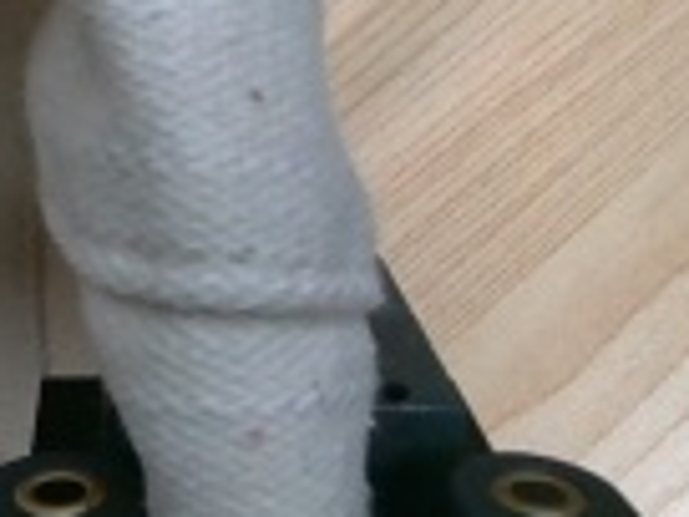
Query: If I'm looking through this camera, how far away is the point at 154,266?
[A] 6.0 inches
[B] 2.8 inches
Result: [B] 2.8 inches
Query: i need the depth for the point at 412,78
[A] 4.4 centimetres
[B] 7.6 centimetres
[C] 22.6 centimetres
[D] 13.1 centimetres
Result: [C] 22.6 centimetres
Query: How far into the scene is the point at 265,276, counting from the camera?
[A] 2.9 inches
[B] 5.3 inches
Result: [A] 2.9 inches
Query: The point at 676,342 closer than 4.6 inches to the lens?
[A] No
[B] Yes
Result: [A] No
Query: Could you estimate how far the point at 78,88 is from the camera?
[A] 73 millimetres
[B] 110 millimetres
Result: [A] 73 millimetres
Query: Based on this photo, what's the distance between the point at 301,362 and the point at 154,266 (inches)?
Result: 0.5 inches
